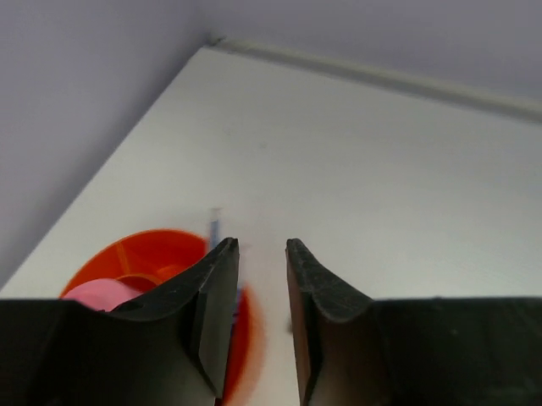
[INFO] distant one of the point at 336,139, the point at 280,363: the point at 336,139
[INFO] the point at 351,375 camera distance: 41 mm
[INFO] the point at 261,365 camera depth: 285 mm
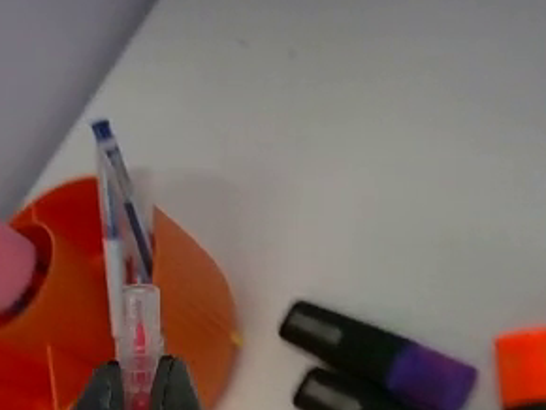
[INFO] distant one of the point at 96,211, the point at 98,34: the point at 98,34
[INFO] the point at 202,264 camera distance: 386 mm
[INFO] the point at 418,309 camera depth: 371 mm
